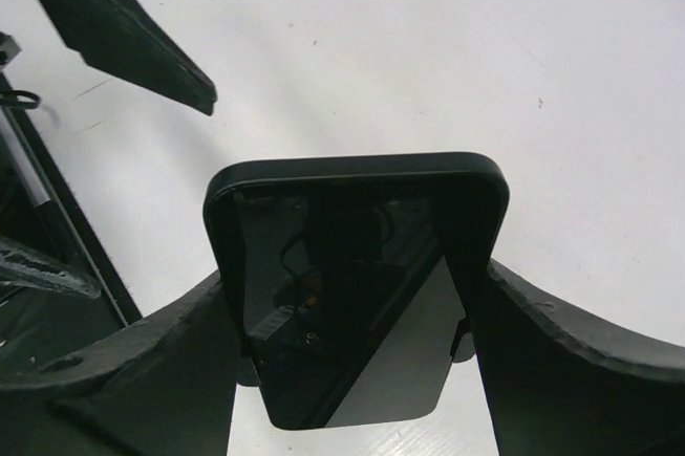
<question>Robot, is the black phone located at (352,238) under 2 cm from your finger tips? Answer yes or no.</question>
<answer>no</answer>
